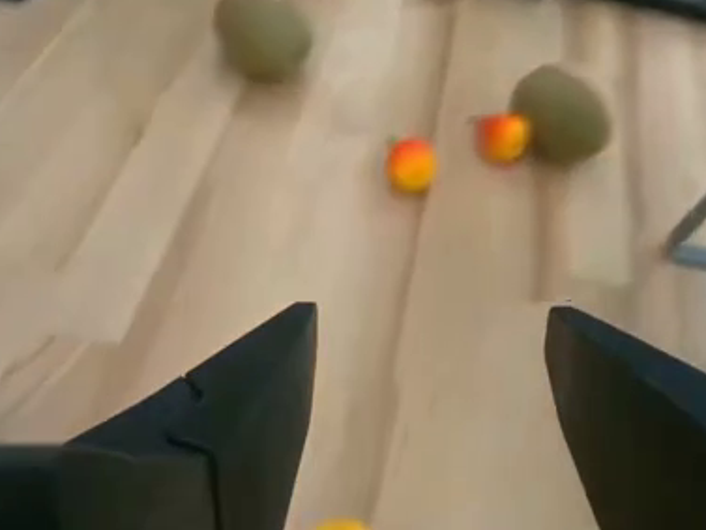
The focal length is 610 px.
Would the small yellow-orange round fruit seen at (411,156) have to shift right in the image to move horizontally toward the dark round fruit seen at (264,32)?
no
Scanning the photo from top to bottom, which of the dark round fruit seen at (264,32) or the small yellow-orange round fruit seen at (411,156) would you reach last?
the small yellow-orange round fruit
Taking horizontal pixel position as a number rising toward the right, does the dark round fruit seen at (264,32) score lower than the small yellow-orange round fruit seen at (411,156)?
yes
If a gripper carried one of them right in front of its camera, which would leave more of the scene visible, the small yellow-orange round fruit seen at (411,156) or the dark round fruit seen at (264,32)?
the small yellow-orange round fruit
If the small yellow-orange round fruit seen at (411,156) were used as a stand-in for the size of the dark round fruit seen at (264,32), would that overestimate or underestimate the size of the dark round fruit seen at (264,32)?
underestimate
